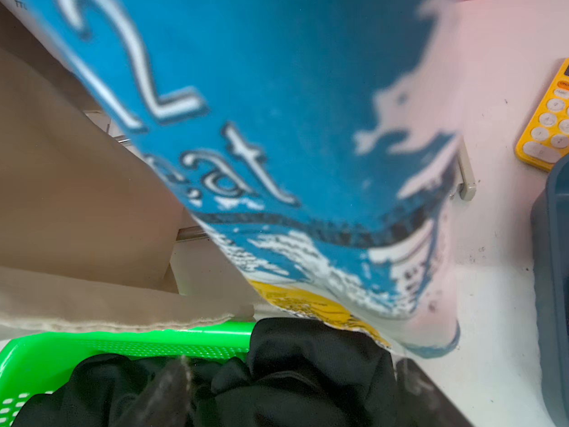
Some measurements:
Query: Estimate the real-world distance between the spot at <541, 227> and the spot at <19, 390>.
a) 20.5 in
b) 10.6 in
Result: a)
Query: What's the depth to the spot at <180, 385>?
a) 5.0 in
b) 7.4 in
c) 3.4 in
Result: c)
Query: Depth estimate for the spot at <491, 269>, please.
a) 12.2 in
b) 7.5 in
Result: a)
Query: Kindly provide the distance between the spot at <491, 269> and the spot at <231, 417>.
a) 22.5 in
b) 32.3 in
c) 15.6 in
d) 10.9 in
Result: d)
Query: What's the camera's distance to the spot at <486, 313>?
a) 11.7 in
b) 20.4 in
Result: a)
